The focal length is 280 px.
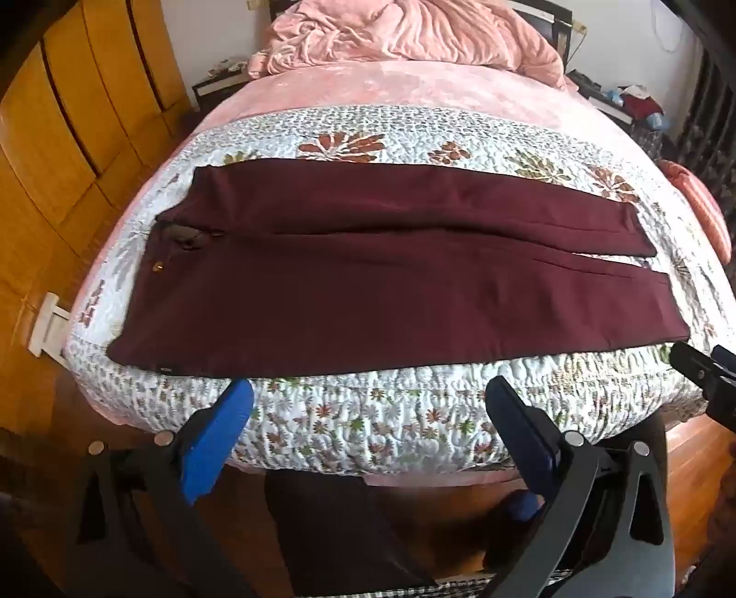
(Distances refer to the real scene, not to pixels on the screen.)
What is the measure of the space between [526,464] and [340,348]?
0.689ft

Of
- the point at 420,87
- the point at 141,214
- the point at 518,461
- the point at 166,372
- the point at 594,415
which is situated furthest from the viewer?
the point at 420,87

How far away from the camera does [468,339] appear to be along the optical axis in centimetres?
26.7

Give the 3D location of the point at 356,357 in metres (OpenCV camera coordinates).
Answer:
(-0.013, 0.051, 0.263)

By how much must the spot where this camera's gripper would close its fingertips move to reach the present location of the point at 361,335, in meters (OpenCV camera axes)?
(-0.008, -0.004, 0.142)

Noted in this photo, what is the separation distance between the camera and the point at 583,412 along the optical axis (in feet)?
0.710

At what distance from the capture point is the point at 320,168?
396 mm

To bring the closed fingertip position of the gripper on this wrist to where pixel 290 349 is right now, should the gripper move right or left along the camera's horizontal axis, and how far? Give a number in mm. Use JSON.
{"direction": "left", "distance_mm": 78}

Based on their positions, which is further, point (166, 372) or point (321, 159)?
point (321, 159)

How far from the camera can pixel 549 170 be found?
16.66 inches

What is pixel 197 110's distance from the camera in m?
1.609

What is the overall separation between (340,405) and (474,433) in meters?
0.126

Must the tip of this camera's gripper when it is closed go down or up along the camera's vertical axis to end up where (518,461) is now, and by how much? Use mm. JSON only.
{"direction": "down", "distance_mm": 21}

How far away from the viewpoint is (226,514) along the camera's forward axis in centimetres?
61.0

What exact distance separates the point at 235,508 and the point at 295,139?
1.004 metres

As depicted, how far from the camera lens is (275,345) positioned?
26.9 centimetres

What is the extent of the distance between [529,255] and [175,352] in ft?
1.459

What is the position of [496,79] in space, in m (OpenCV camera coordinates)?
(0.505, -0.895, 0.780)

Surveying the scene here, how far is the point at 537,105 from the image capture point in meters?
0.646

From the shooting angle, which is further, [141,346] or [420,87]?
[420,87]

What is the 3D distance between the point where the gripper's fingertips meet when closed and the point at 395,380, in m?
0.132

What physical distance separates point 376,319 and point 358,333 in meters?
0.023

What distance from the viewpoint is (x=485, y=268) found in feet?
1.006

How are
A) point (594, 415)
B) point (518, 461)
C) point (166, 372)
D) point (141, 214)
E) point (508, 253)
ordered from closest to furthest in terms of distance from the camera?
point (518, 461) < point (594, 415) < point (166, 372) < point (508, 253) < point (141, 214)

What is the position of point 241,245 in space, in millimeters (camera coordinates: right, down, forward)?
(-162, -73, 326)

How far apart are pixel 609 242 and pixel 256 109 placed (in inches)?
35.69

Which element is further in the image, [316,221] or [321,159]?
[321,159]
